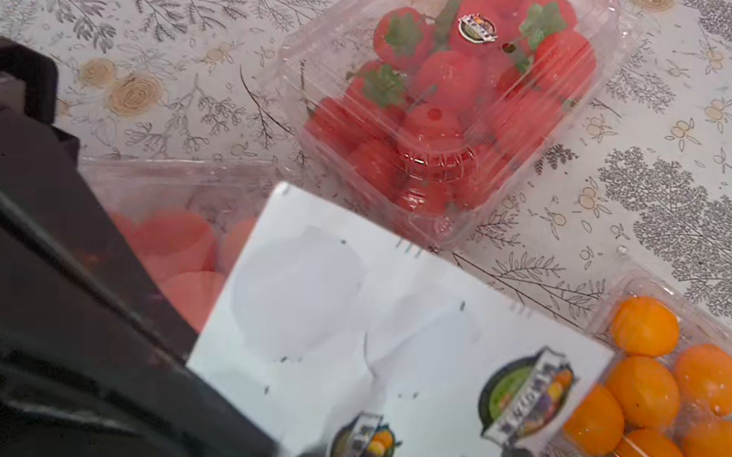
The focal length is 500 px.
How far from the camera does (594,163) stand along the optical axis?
1.109 ft

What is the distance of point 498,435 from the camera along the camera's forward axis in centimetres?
10.3

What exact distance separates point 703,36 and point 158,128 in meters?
0.438

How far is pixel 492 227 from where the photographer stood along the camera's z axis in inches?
12.51

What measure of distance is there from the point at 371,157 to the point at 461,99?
0.062m

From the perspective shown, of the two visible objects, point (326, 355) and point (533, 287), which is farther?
point (533, 287)

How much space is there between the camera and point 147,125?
0.371 meters

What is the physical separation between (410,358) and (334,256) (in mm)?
23

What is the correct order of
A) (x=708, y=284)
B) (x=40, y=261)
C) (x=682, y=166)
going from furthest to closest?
(x=682, y=166) > (x=708, y=284) > (x=40, y=261)

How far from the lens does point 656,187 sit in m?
0.325

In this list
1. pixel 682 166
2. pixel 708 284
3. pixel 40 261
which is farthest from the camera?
pixel 682 166

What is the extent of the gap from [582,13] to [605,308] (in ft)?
0.582

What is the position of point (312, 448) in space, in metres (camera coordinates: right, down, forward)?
(-0.009, 0.038, 0.097)

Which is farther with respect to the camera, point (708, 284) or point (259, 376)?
point (708, 284)

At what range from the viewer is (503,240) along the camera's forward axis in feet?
1.028

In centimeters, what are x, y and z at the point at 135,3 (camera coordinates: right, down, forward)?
(-19.4, -17.9, 43.6)

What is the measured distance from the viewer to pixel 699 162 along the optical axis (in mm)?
333

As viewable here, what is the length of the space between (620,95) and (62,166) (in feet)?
1.232

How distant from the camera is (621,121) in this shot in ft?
1.160

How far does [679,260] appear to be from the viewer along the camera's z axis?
0.984 ft

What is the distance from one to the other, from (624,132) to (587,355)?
0.302m

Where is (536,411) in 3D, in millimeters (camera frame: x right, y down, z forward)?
(35, 34, 101)

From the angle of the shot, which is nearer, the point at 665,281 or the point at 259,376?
the point at 259,376
